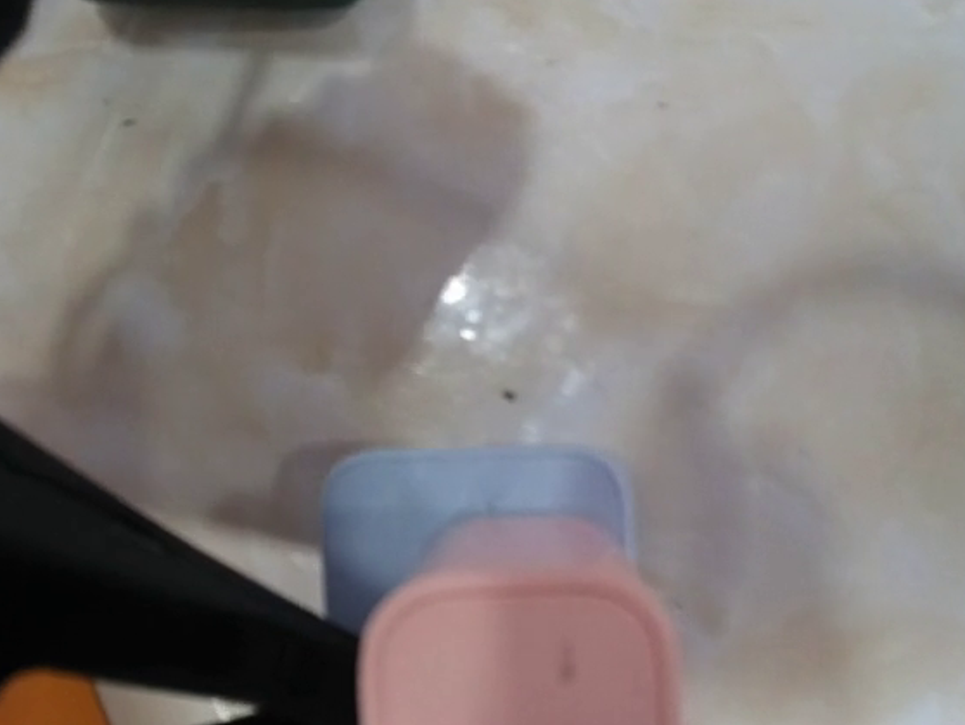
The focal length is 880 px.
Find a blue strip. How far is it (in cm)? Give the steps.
Position in the image: (467, 504)
Endpoints: (323, 552), (616, 471)
Apparent size = √((616 - 323)² + (552 - 471)²) = 304 px
Real size ≈ 4.0 cm
Depth = focal length · real size / apparent size = 880 · 4.0 / 304 = 11.6 cm
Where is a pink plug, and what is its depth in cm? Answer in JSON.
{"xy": [516, 677], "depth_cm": 7.2}
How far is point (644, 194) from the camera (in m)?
0.15
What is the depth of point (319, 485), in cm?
14.8
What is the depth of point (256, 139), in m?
0.15
